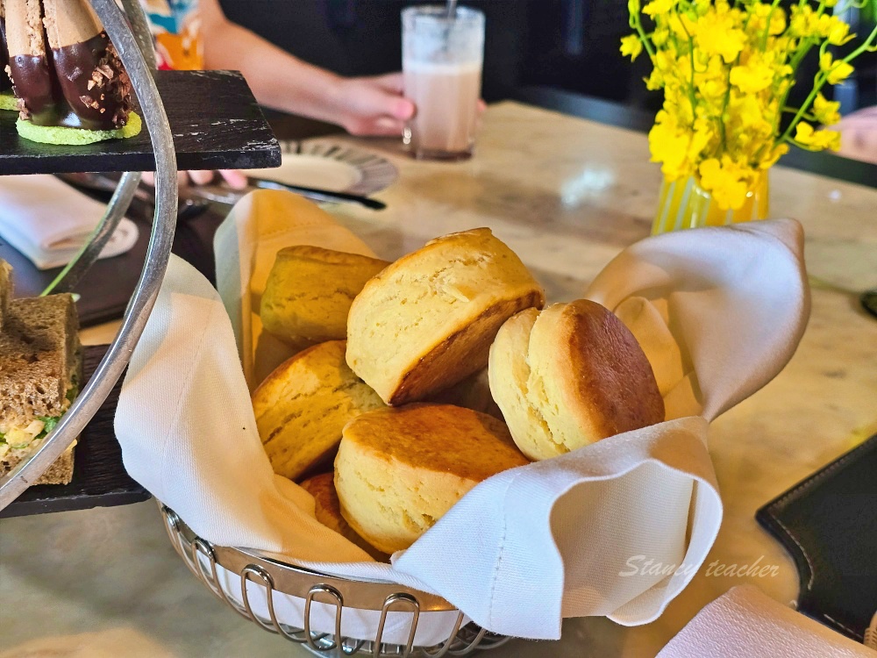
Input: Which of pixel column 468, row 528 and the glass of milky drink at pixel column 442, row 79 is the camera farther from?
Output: The glass of milky drink at pixel column 442, row 79
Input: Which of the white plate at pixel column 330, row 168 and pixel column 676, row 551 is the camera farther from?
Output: The white plate at pixel column 330, row 168
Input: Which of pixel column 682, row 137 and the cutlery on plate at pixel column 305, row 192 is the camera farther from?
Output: The cutlery on plate at pixel column 305, row 192
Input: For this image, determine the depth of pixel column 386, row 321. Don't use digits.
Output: Forty-seven centimetres
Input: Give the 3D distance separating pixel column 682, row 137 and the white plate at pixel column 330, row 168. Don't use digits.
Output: Thirty-two centimetres
